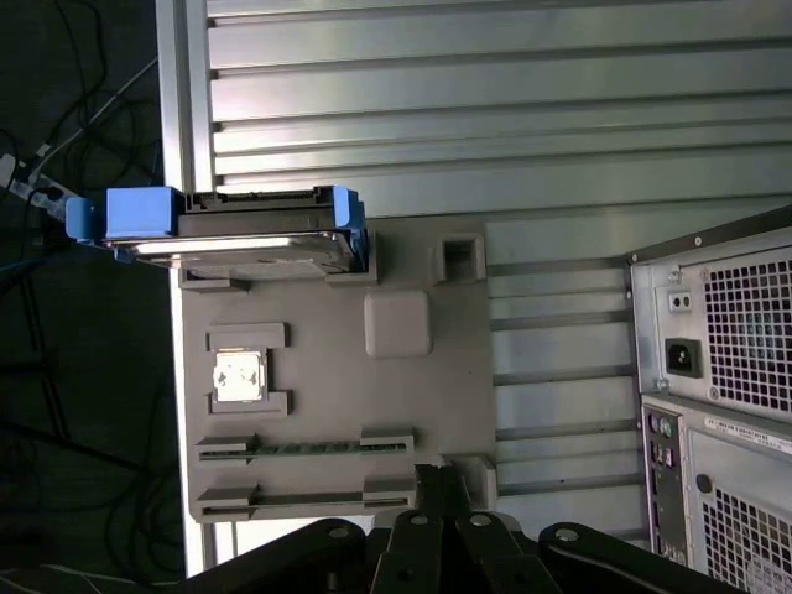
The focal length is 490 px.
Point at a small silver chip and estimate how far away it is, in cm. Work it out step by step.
Pixel: (238, 374)
Endpoints: (213, 376), (265, 376)
Size in the image = 265 − 213 = 52 px
Real size ≈ 3.5 cm
Distance from the camera = focal length × real size ÷ size in the image = 490 × 3.5 ÷ 52 = 33.0 cm
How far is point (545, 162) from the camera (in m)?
0.358
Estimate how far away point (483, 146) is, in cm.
35.7
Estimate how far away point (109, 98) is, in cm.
115.3
